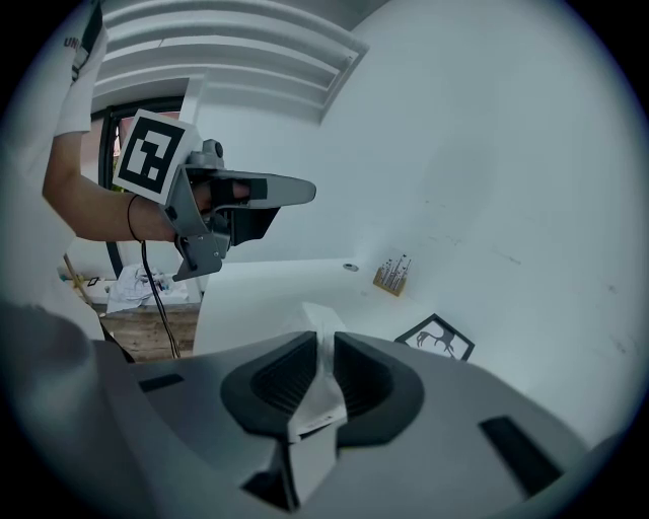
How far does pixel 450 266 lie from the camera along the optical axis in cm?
35.2

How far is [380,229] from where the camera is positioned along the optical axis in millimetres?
568

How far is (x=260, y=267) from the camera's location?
48.9 centimetres

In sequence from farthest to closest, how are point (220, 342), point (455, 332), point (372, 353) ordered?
point (455, 332) > point (220, 342) > point (372, 353)

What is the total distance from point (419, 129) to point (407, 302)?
1.884 ft

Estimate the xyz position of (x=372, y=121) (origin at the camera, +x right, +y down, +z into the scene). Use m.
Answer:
(0.206, -0.607, 0.530)

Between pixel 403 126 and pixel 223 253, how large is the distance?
669 mm

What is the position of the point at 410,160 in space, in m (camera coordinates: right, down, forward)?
(0.282, -0.327, 0.427)

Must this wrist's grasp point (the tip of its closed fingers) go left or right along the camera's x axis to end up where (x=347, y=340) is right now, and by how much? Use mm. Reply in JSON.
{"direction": "right", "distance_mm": 21}

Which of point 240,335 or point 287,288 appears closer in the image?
point 240,335

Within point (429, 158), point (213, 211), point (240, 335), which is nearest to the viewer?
point (213, 211)

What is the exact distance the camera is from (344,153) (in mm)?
725

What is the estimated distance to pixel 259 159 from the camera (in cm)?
86.6

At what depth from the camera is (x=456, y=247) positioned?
33.6 cm

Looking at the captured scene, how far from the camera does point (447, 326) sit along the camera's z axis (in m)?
0.331

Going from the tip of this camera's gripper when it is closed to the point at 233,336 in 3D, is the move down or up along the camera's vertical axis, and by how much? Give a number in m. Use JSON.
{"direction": "down", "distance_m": 0.093}

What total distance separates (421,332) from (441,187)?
0.400m

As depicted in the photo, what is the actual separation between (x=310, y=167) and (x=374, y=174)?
61.7 centimetres

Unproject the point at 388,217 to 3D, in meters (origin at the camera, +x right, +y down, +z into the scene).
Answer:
(0.231, -0.148, 0.531)

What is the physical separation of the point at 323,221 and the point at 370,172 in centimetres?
42.9

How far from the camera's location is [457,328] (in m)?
0.321

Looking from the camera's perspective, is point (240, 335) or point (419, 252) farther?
point (419, 252)

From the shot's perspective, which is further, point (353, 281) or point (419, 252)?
point (353, 281)

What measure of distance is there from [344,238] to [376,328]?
51.3 cm

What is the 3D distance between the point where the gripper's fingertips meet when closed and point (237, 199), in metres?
0.126

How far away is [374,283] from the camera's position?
0.517 m

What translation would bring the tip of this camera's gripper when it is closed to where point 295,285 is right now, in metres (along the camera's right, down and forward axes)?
(-0.082, 0.028, 0.331)
